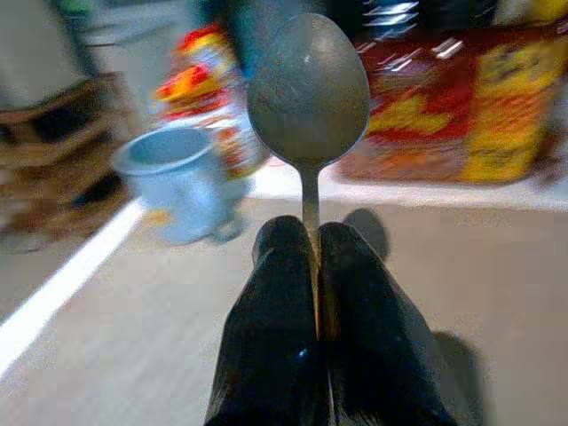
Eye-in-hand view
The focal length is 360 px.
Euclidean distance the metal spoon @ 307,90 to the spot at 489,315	18 centimetres
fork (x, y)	not in frame
